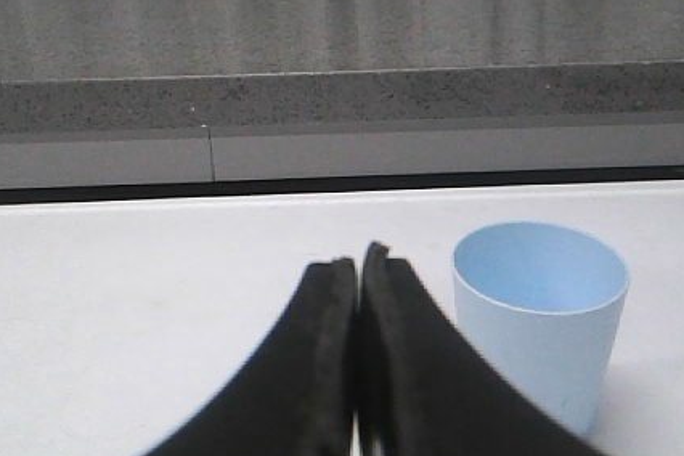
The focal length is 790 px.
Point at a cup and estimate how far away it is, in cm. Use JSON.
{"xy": [541, 318], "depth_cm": 31.6}
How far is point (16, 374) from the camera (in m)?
0.407
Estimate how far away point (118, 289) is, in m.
0.477
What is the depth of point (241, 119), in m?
0.569
